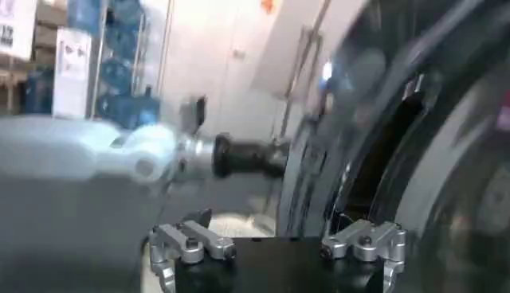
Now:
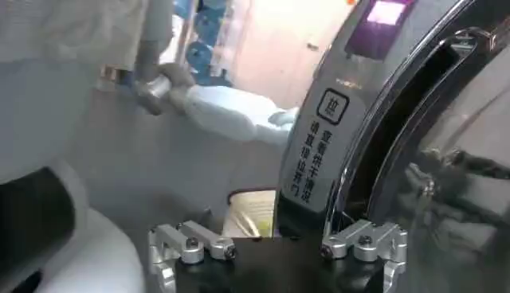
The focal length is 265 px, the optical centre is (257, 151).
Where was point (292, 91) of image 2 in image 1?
[225, 100]
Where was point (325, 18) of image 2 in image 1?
[246, 25]
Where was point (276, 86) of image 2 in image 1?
[207, 97]
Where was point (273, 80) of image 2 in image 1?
[204, 91]
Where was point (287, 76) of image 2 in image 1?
[217, 86]
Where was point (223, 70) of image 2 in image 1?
[147, 88]
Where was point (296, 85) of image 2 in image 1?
[228, 94]
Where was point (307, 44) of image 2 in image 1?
[234, 52]
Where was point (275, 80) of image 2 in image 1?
[205, 92]
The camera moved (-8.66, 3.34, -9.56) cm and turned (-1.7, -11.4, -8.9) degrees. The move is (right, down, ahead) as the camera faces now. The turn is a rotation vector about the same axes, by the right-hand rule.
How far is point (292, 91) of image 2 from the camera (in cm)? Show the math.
Same point in image 1: (225, 100)
Lens distortion: small
With the camera's turn undone = (225, 100) rotated by (1.7, 11.4, 8.9) degrees = (287, 92)
Parallax in x = 287 − 292 = -5 px, too small to triangulate
Estimated depth ≈ 350.9 cm
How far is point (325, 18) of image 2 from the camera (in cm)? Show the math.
Same point in image 1: (246, 25)
Lens distortion: small
With the camera's turn undone = (246, 25) rotated by (1.7, 11.4, 8.9) degrees = (320, 17)
Parallax in x = 320 − 325 = -5 px, too small to triangulate
Estimated depth ≈ 324.4 cm
